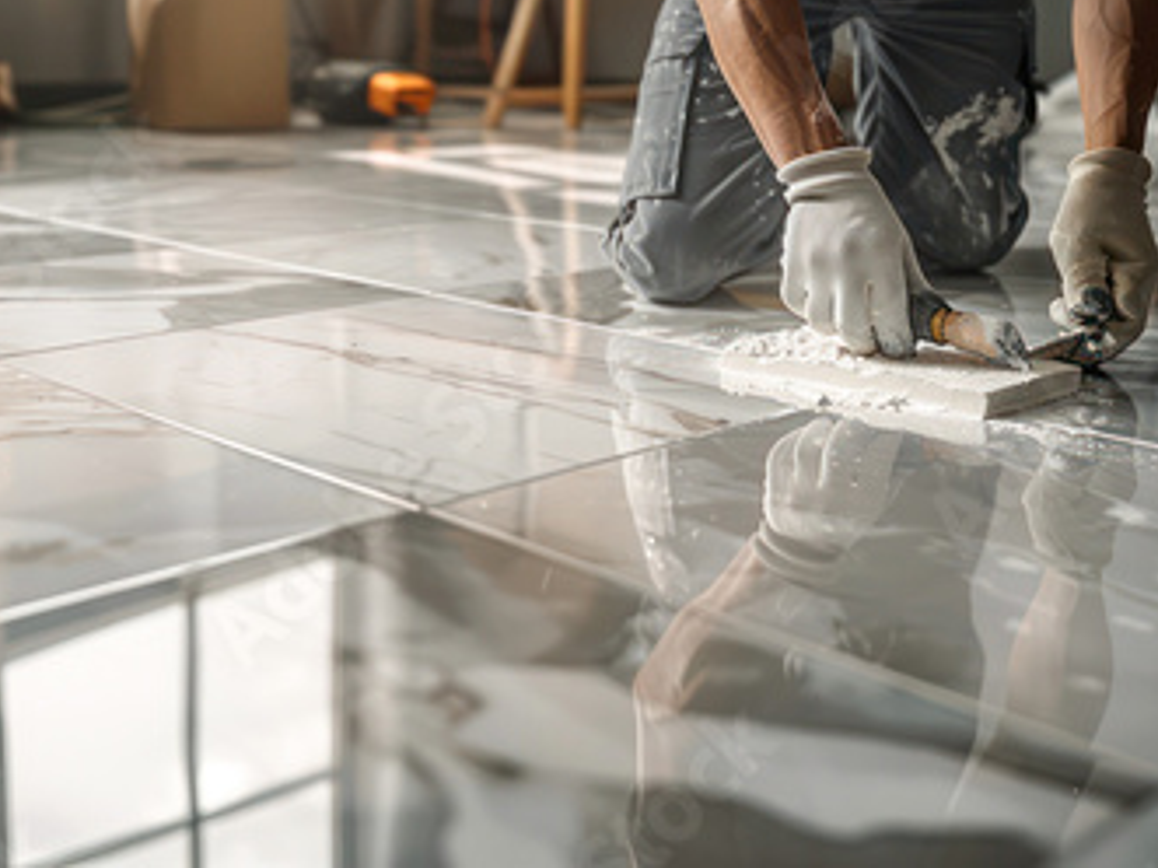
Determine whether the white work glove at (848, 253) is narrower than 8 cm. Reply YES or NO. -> NO
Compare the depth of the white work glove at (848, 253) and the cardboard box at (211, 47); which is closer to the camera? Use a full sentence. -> For the white work glove at (848, 253) versus the cardboard box at (211, 47), closer to the camera is the white work glove.
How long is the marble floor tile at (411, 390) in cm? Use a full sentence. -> At full length, the marble floor tile at (411, 390) measures close to 67 cm.
